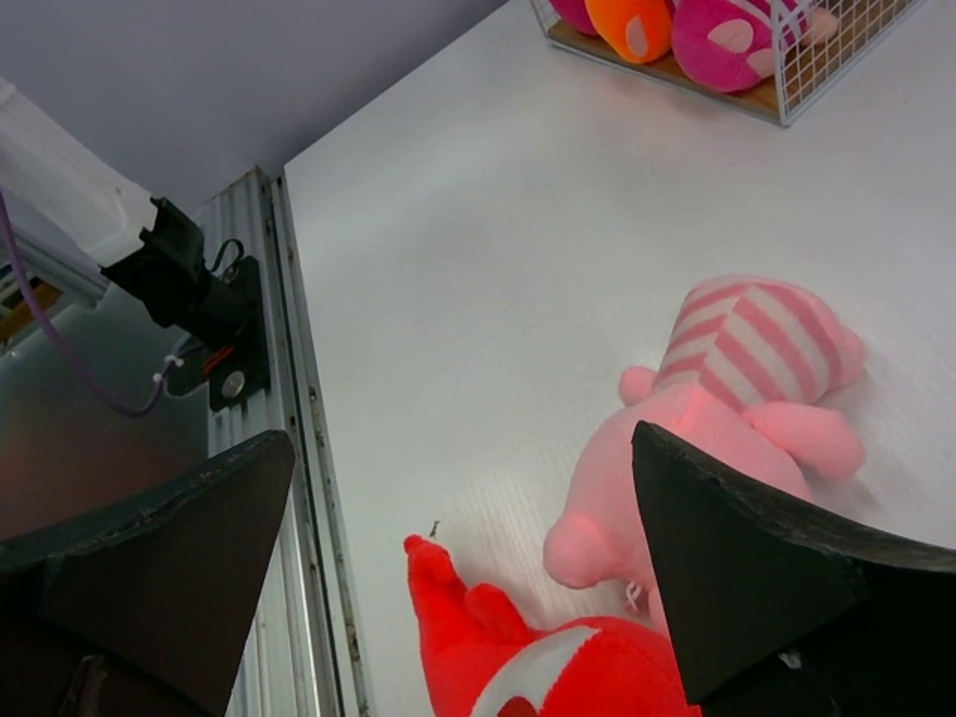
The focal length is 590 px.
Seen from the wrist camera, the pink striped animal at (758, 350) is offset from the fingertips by 14.2 cm to the right.
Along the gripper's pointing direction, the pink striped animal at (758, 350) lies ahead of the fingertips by 10.9 cm.
